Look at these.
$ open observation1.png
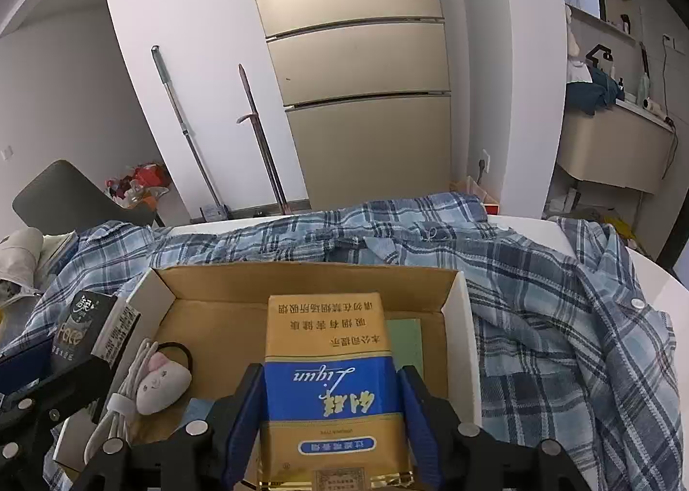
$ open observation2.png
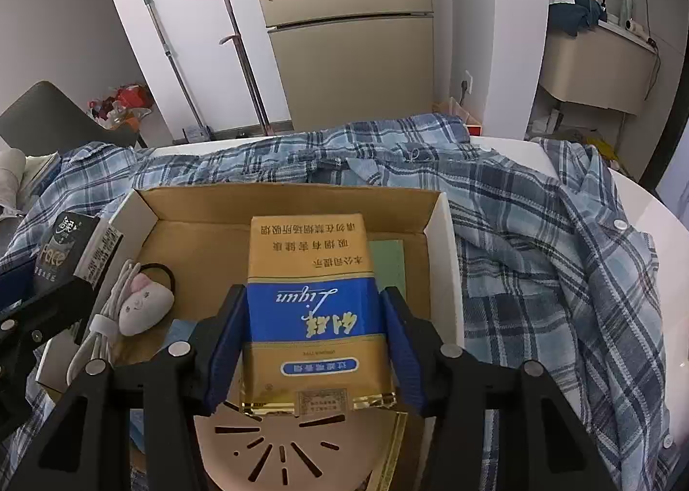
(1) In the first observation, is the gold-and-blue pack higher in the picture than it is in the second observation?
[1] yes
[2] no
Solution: 2
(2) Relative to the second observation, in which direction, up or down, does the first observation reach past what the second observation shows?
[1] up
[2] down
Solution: 1
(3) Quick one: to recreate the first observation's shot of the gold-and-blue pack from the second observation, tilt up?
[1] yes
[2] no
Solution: 1
